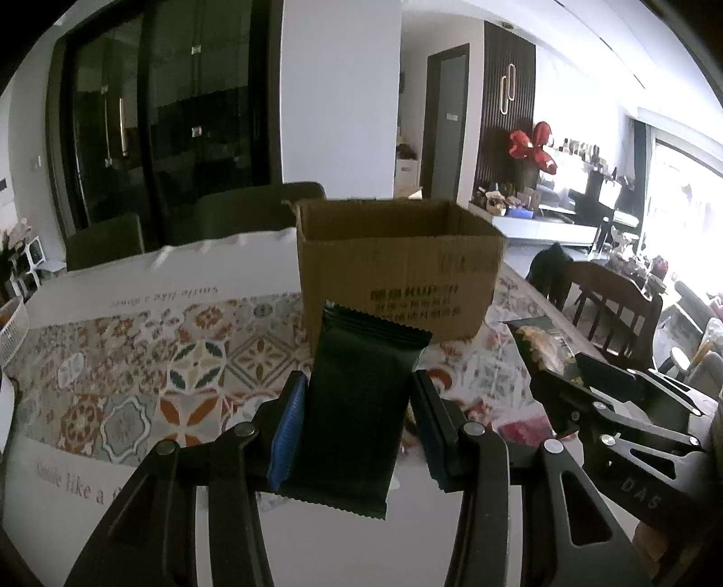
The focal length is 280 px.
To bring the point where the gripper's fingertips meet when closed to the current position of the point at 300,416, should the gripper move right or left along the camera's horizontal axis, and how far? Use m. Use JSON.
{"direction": "left", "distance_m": 0.022}

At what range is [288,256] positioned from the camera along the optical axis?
544 mm

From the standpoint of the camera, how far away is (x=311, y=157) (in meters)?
1.214

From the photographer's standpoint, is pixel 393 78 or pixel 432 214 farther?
pixel 393 78

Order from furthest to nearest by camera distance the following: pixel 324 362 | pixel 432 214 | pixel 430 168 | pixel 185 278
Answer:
pixel 430 168
pixel 185 278
pixel 432 214
pixel 324 362

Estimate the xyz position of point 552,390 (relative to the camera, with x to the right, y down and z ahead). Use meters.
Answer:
(0.100, 0.043, 0.113)

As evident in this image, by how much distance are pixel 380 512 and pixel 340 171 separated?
143.4 centimetres

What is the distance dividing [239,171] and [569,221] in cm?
313.0

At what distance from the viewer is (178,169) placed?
1130 millimetres

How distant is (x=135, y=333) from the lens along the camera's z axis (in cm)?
34.3

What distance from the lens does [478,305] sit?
0.320 m

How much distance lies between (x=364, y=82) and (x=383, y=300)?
1.320 m

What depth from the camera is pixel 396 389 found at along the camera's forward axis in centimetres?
11.3

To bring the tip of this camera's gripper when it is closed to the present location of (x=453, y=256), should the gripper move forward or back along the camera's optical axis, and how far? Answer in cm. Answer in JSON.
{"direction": "forward", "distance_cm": 13.8}

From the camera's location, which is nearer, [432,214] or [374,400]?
[374,400]

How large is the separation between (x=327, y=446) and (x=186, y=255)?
63.1cm

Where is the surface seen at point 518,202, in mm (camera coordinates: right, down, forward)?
(1465, -955, 2109)

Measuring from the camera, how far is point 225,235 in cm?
64.2

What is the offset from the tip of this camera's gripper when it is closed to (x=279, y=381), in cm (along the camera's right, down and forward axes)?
(-8.8, 4.9, 16.7)

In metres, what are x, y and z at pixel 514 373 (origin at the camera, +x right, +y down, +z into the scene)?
(0.200, 0.085, 0.307)

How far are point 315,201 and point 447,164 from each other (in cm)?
321.8

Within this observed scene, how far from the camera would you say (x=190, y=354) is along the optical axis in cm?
31.9

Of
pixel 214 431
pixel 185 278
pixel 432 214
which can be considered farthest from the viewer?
pixel 185 278

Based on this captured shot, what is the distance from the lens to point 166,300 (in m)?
0.414

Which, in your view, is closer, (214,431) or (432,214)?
(214,431)

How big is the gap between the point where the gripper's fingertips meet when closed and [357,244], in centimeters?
14.3

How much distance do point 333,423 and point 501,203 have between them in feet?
8.054
